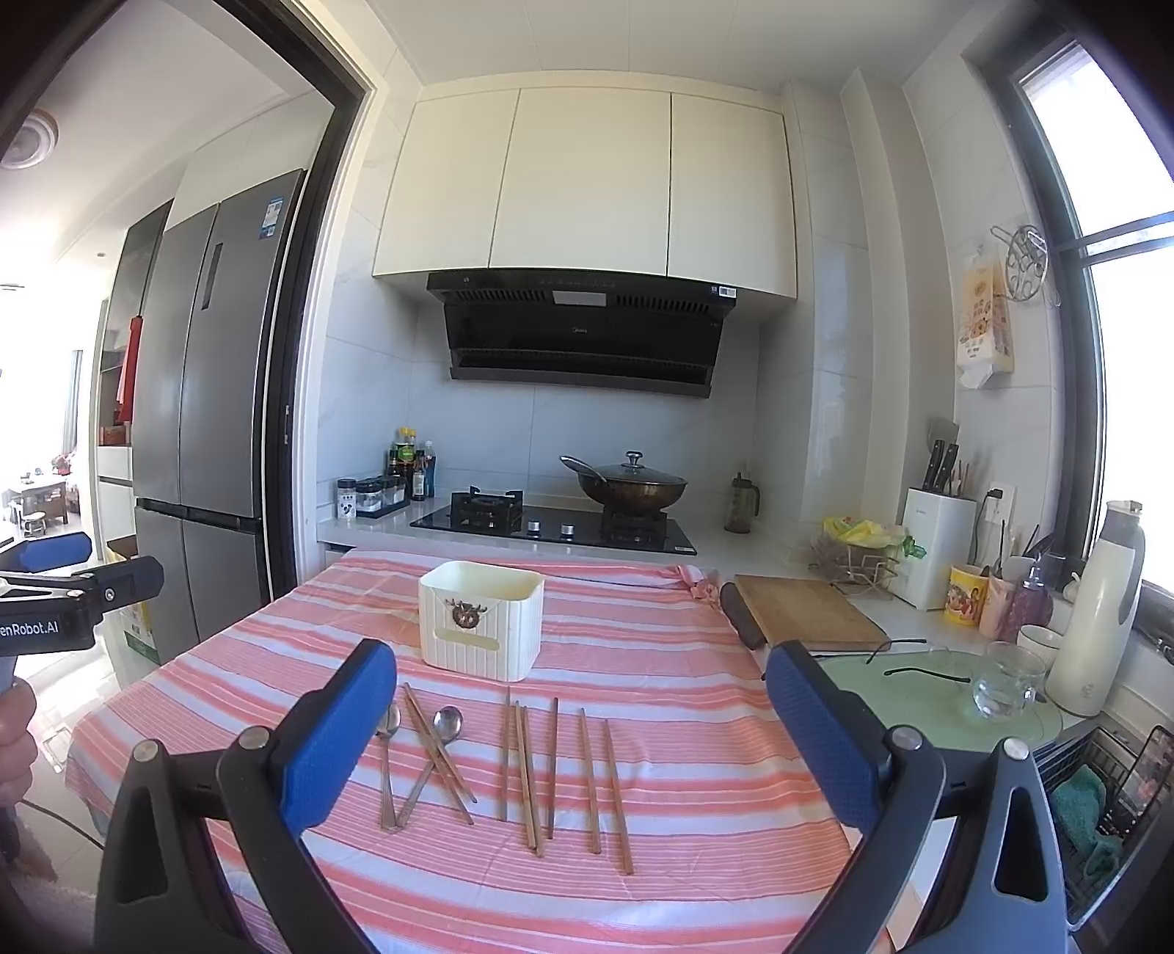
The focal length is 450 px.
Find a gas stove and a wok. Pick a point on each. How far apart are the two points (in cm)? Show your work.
Gas stove: pixel (486, 514), depth ≈ 127.5 cm
Wok: pixel (629, 488), depth ≈ 116.5 cm
Difference across the image ≈ 40.2 cm
Depth difference = 127.5 − 116.5 = 11.0 cm
Straight-line distance = √(difference across the image² + depth difference²) = √(40.2² + 11.0²) = 41.7 cm
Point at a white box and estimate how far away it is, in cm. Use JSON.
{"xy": [478, 614], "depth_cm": 56.5}
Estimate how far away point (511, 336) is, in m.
1.360
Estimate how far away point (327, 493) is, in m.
1.103
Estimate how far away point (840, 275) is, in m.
0.944
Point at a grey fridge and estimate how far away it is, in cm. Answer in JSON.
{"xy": [221, 574], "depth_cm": 105.6}
